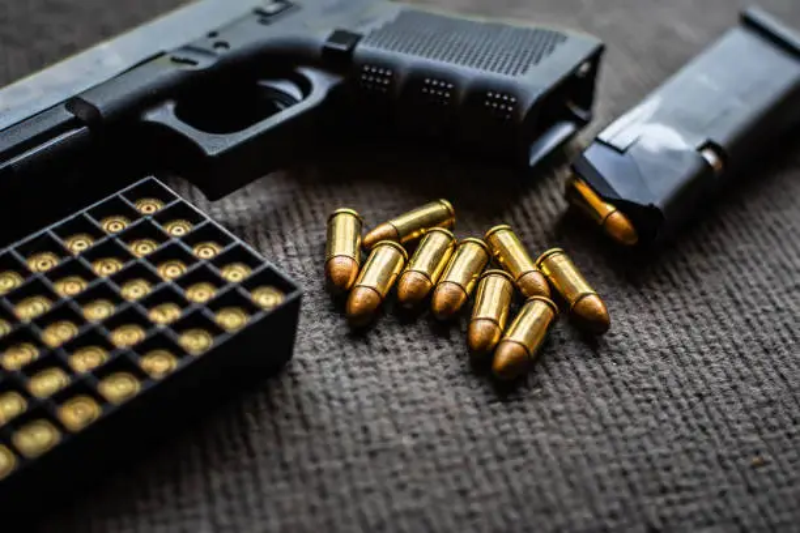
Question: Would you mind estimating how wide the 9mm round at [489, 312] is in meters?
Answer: About 0.010 meters

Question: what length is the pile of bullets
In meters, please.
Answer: About 0.084 meters

